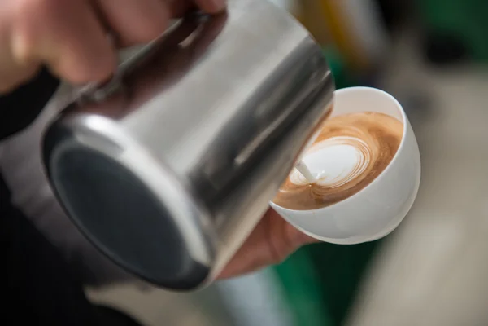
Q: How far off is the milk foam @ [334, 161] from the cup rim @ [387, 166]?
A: I get 5.3 cm.
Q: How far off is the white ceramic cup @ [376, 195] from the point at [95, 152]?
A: I get 15.7 cm.
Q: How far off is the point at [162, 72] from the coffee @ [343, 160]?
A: I get 14.9 cm.
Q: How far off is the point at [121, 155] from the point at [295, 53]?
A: I get 10.3 cm.
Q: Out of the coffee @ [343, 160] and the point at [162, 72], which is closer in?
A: Pretty sure it's the point at [162, 72].
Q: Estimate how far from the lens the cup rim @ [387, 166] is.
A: 43.2 cm from the camera.
